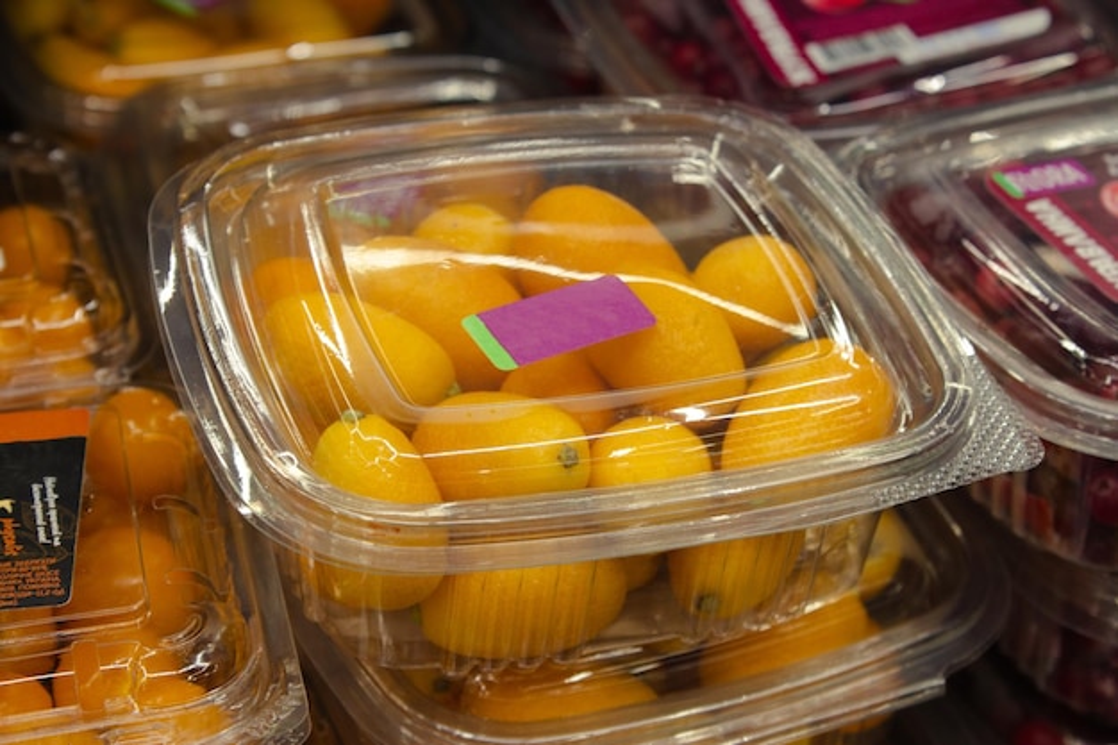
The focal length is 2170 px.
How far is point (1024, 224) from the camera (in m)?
0.45
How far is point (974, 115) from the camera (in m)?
0.49
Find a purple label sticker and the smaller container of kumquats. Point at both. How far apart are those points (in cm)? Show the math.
Purple label sticker: at (558, 322), depth ≈ 38.4 cm
Smaller container of kumquats: at (558, 370), depth ≈ 38.1 cm
Difference in the image plane ≈ 0.9 cm
Depth difference = 38.4 − 38.1 = 0.3 cm
Distance = √(difference in the image plane² + depth difference²) = √(0.9² + 0.3²) = 0.9 cm
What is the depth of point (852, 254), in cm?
41.7
